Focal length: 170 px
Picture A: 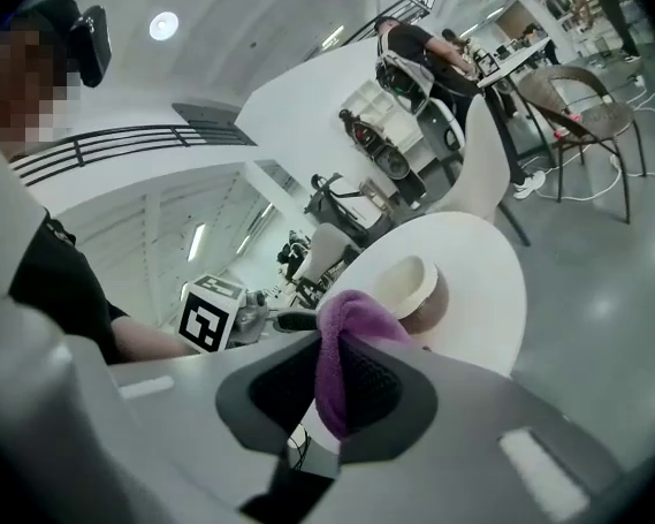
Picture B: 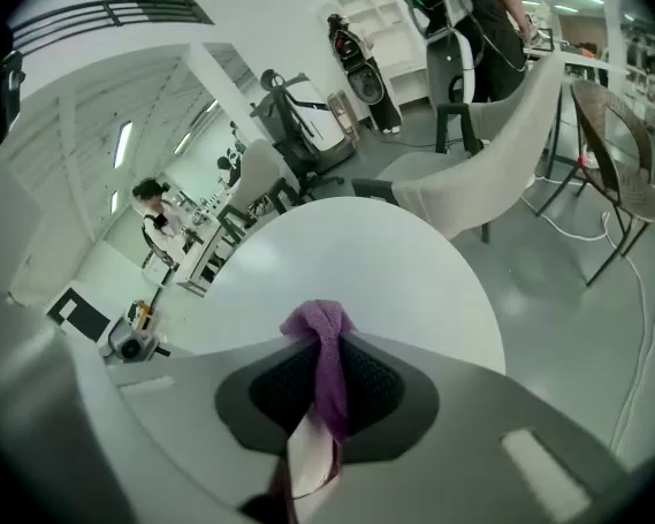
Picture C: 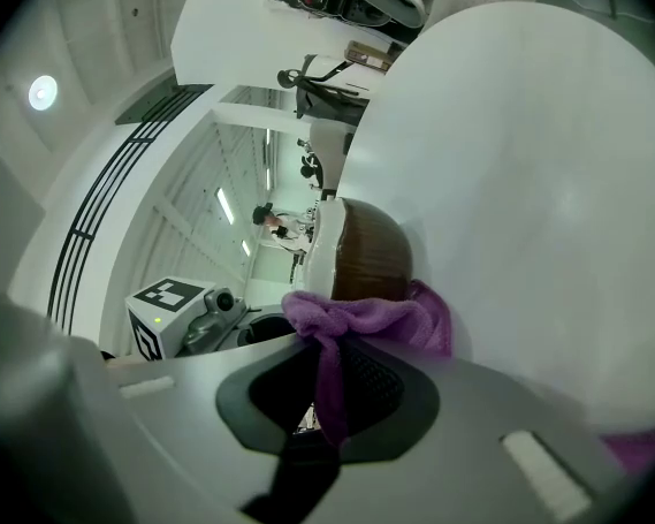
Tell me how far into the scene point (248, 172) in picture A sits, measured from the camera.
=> 8.6 feet.
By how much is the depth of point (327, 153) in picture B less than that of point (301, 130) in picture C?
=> 1.2 feet.
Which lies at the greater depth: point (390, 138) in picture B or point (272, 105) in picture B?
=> Point (390, 138) in picture B.
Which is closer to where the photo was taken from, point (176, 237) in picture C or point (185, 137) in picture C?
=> Point (185, 137) in picture C.
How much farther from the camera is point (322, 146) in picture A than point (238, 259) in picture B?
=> 8.4 feet.
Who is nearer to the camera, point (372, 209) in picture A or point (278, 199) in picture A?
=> Point (372, 209) in picture A.
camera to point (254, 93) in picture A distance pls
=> 8.5 feet.
